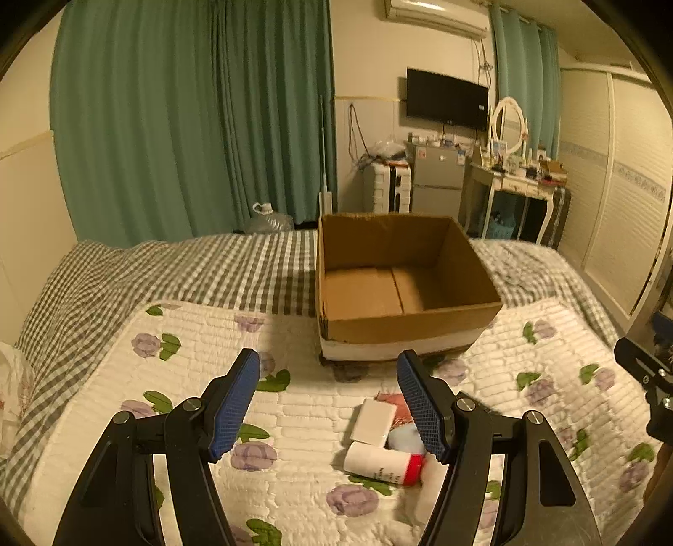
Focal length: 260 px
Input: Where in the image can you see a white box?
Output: (374, 421)
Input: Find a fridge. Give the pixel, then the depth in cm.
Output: (437, 177), 158cm
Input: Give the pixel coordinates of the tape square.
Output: I can't see the tape square here.
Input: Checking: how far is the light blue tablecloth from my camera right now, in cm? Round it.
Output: I can't spot any light blue tablecloth.
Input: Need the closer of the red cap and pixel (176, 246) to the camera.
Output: the red cap
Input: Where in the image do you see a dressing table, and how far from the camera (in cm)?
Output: (516, 181), 143cm
